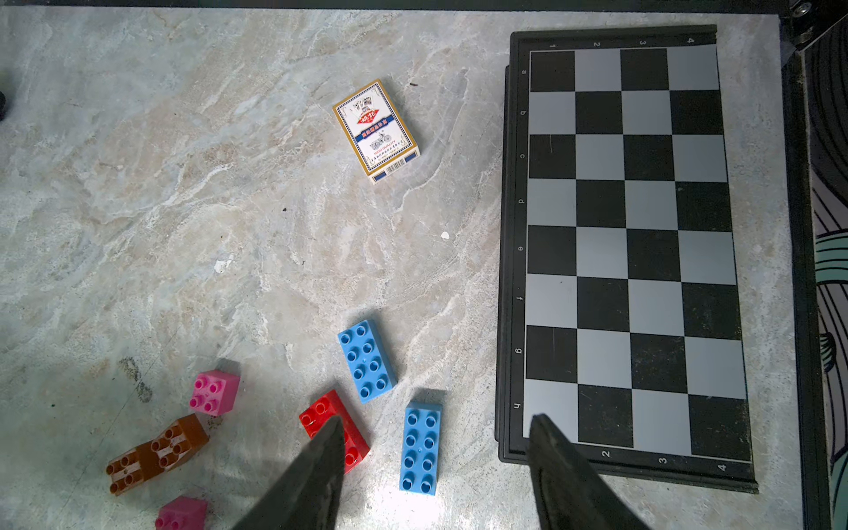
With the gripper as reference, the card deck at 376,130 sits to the left.
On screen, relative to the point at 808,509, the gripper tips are higher.
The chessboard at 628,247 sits 8.8 in from the gripper's fingertips.
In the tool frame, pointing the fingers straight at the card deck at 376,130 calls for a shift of 2.4 in to the left and 2.5 in up.
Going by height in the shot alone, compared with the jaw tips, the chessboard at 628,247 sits higher.
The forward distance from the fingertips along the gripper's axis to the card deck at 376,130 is 10.3 in.
